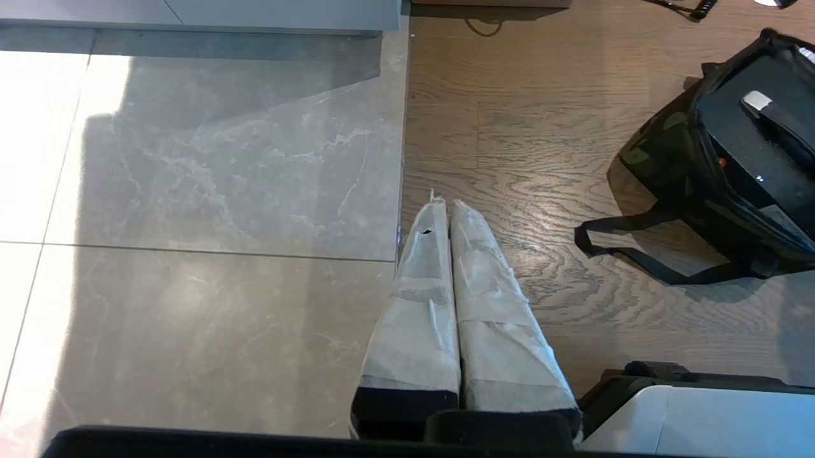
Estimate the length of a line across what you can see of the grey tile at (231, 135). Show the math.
True span ~ 59.7 cm
Edges: (74, 127), (401, 145)
Span in pixels = sqrt((401 - 74)**2 + (145 - 127)**2) = 327 px
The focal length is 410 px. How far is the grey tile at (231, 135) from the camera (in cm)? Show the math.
Depth = focal length * true span / span in pixels = 410 * 59.7 / 327 = 74.9 cm
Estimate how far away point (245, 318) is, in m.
0.653
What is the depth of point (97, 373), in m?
0.641
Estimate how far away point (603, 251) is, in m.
0.675
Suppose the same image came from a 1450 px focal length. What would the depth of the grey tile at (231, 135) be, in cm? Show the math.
Depth = focal length * true span / span in pixels = 1450 * 59.7 / 327 = 264.7 cm
